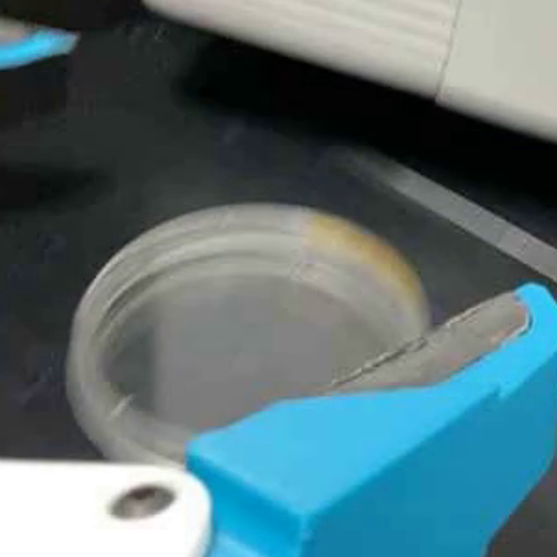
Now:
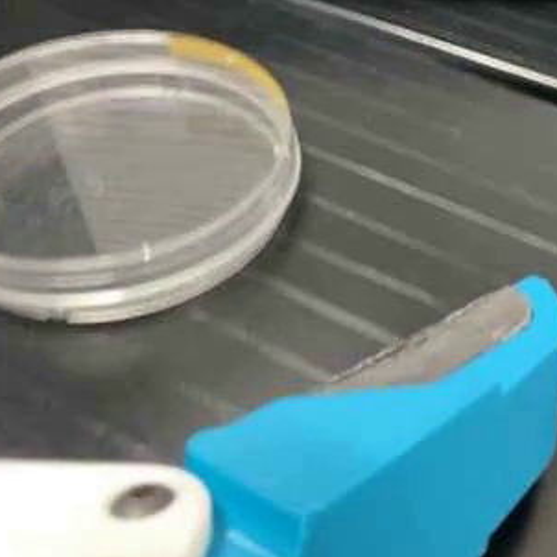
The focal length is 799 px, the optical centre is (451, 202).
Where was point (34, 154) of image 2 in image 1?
[178, 301]
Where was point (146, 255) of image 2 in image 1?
hidden
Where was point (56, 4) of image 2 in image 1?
[211, 160]
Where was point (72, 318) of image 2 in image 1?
hidden
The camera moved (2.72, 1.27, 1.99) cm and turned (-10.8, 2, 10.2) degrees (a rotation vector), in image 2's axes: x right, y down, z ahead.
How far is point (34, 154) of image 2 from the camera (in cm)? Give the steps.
Same point in image 1: (178, 301)
Lens distortion: small
Corrected for the turn = (178, 301) rotated by (10.8, -2, -10.2) degrees = (158, 200)
Shift in x = 158 - 34 = 124 px
Pixels from centre = 158 - 451 = -293 px
Depth = (focal length * move right - pixels from centre * move ahead) / shift = (799 * 2.72 - (-293) * 1.99) / 124 = (2173.28 - (-583.07)) / 124 = 2756.35 / 124 = 22.2 cm
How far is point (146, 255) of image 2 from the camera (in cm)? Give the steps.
Same point in image 1: hidden, so can't triangulate
Depth ~ 18.9 cm
